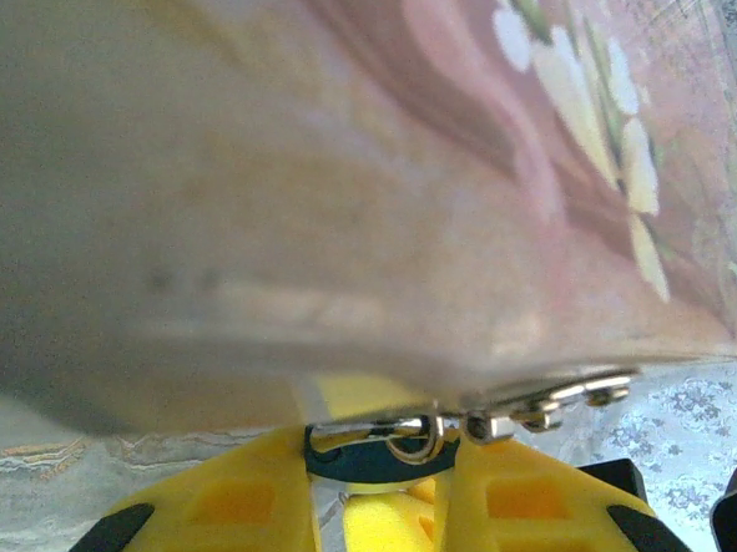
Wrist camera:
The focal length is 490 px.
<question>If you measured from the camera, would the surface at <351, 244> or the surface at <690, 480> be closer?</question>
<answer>surface at <351, 244></answer>
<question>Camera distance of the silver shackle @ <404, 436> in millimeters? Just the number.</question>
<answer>62</answer>
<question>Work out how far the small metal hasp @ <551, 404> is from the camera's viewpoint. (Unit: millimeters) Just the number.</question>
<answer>56</answer>
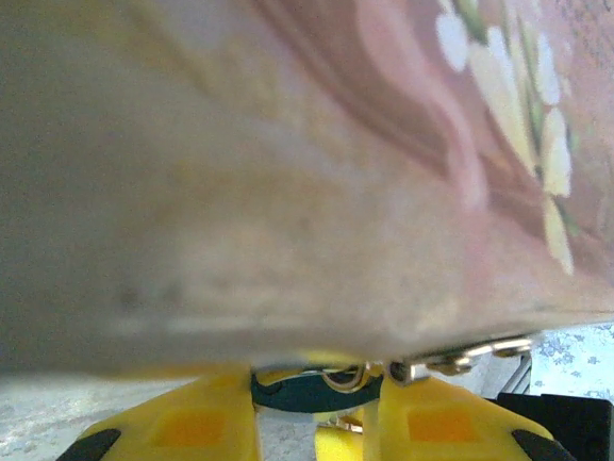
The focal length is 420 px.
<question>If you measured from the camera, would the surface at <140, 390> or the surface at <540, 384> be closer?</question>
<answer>surface at <140, 390></answer>
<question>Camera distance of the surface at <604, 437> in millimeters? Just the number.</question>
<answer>135</answer>
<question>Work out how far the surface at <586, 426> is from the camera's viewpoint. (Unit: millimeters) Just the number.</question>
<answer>137</answer>
